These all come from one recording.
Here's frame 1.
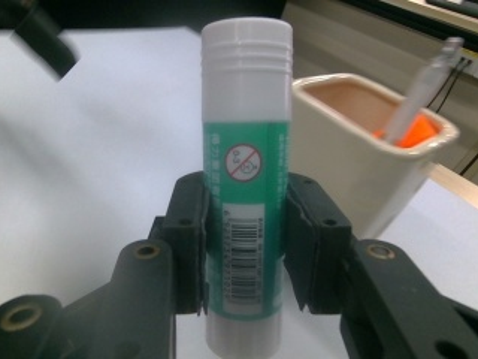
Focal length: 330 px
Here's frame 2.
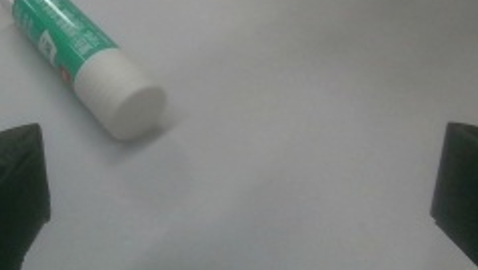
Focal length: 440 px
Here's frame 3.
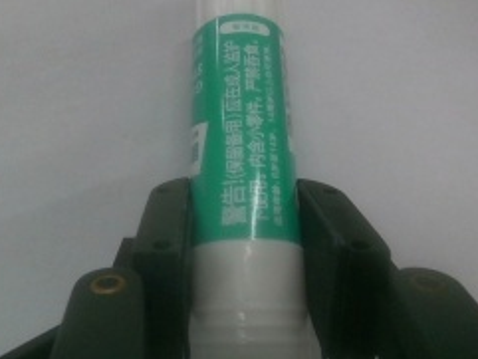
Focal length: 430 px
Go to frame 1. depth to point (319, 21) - 1.522 meters
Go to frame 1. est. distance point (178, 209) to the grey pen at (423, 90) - 0.154 meters
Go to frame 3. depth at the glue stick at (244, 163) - 0.082 meters
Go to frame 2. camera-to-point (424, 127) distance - 0.199 meters
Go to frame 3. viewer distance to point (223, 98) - 0.087 meters
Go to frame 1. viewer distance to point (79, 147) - 0.261 meters
